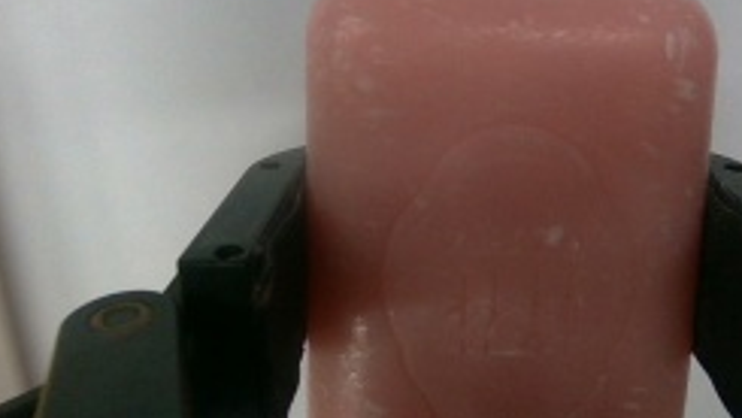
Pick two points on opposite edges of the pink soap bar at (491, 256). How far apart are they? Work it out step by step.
True span: about 4.6 cm
Opposite edges: (311, 253), (696, 261)
Apparent span = sqrt((696 - 311)^2 + (261 - 253)^2) = 385 px
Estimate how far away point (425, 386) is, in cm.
7.4
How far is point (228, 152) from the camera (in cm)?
14.9
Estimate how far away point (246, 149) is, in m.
0.149
